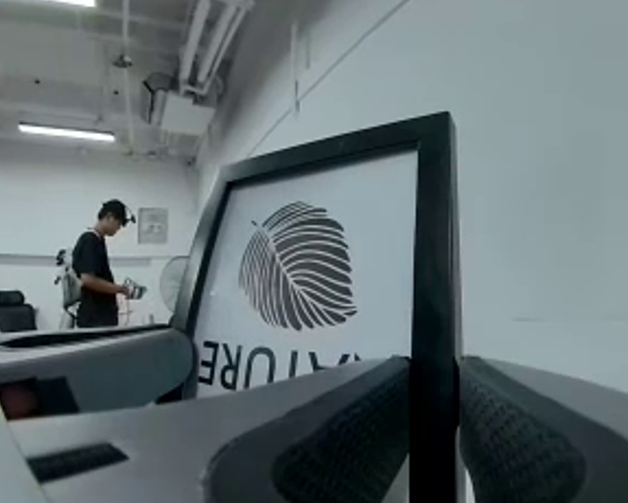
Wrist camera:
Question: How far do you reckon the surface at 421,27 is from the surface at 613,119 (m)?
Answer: 0.75

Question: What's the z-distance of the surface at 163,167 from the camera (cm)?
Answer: 574

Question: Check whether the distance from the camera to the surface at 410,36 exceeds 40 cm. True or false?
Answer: true

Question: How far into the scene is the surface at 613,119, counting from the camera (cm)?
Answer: 43

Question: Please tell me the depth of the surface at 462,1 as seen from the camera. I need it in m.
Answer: 0.74

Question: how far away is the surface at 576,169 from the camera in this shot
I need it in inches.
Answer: 20

